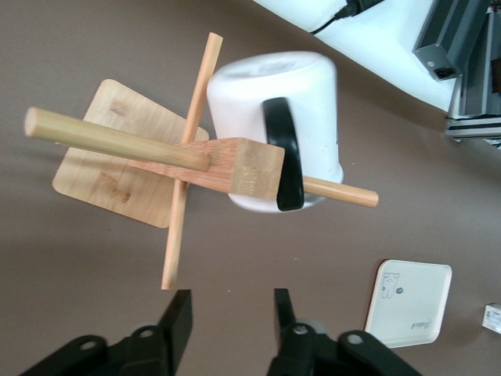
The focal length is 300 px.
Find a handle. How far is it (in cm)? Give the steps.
Position in the image: (287, 160)
Edge pixels: (275, 98), (293, 209)
Size in pixels = √((293 - 275)² + (209 - 98)²) = 112 px
Physical size ≈ 5.9 cm
Depth = focal length · physical size / size in pixels = 300 · 5.9 / 112 = 15.8 cm
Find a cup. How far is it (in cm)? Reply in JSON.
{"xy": [270, 110], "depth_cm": 15.6}
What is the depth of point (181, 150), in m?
0.145
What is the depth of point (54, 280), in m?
0.394
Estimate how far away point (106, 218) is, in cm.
41.7
